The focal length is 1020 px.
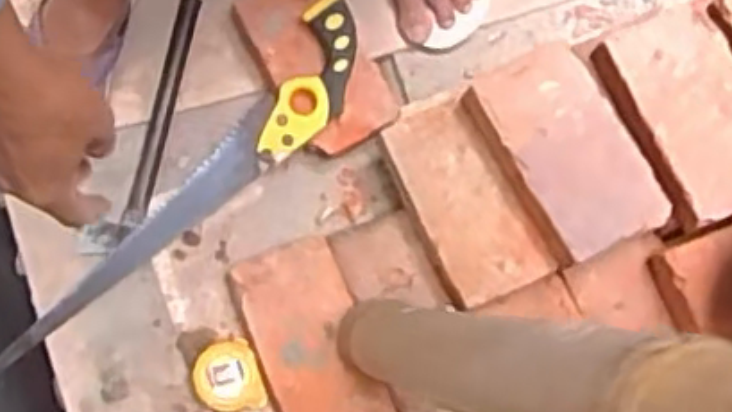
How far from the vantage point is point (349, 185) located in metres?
1.04

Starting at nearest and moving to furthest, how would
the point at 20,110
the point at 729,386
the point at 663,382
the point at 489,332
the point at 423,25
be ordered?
the point at 729,386, the point at 663,382, the point at 20,110, the point at 489,332, the point at 423,25

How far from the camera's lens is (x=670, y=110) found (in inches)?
36.58

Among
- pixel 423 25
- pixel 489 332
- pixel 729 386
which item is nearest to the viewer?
pixel 729 386

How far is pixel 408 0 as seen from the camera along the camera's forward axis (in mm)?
1050

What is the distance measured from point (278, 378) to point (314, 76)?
0.29 m

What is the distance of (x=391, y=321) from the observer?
33.28 inches

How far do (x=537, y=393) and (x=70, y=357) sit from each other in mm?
549

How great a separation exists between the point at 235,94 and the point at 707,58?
44.5cm

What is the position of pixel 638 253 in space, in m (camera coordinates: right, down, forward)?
(0.254, 0.045, 1.001)

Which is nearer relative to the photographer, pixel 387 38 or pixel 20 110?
pixel 20 110

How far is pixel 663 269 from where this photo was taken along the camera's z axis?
98.2 centimetres

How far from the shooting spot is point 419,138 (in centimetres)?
94.9

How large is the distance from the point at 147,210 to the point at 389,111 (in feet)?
0.85

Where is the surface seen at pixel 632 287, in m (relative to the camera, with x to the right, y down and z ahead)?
(0.251, 0.077, 1.007)

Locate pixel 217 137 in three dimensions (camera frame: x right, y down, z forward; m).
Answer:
(-0.152, -0.071, 1.033)

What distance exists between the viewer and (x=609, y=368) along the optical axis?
46.2 centimetres

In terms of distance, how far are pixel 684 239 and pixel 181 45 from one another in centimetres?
51.3

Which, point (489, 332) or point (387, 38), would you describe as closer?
point (489, 332)

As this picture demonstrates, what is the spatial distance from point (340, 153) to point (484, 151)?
5.68 inches

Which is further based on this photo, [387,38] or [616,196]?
[387,38]

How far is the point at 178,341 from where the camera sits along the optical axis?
964 mm

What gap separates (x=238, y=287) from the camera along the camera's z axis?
38.54 inches
